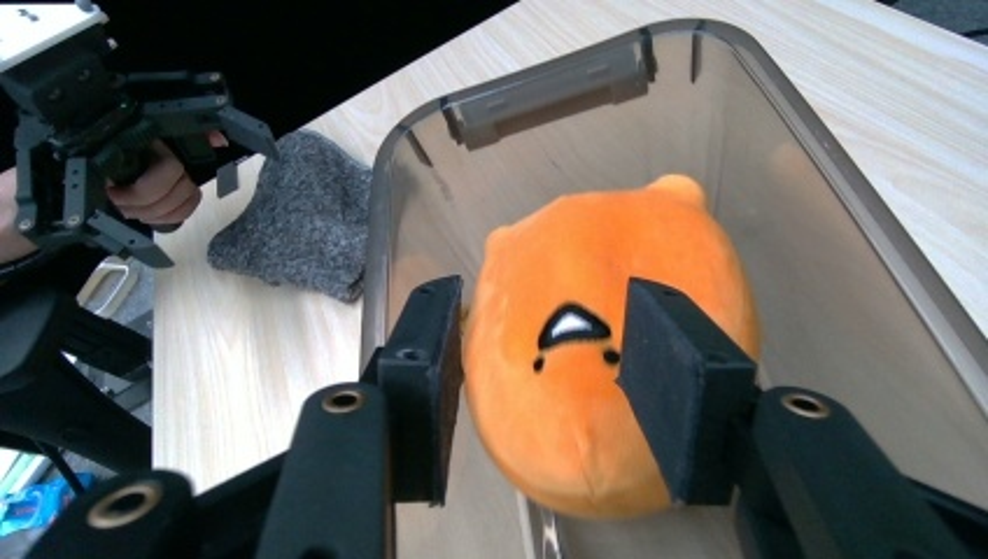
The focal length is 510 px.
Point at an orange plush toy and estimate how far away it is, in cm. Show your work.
Position in the image: (604, 238)
Edge pixels: (578, 193), (642, 513)
Size in pixels = √((642 − 578)² + (513 − 193)²) = 326 px
Actual size ≈ 12.6 cm
Depth = focal length × actual size ÷ size in pixels = 510 × 12.6 ÷ 326 = 19.7 cm
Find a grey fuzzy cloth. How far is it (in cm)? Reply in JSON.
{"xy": [292, 243], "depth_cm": 36.6}
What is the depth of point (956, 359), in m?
0.117
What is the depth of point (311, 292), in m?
0.381
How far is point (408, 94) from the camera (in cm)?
48.2
